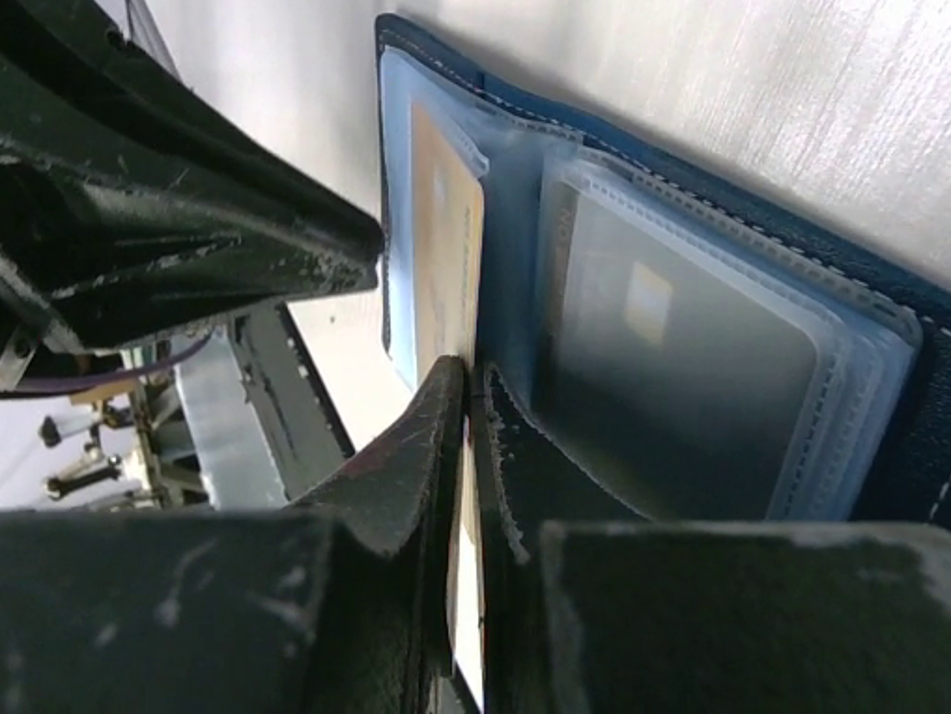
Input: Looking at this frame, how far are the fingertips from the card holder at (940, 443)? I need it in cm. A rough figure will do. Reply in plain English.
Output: Something like 9 centimeters.
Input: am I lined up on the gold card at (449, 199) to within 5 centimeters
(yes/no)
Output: yes
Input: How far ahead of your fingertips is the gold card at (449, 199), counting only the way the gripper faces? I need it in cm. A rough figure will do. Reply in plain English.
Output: The gold card at (449, 199): 3 centimeters.
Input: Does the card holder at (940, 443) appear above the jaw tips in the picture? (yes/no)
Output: No.
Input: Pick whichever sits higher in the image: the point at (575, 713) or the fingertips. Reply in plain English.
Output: In the image, the fingertips appear higher than the point at (575, 713).
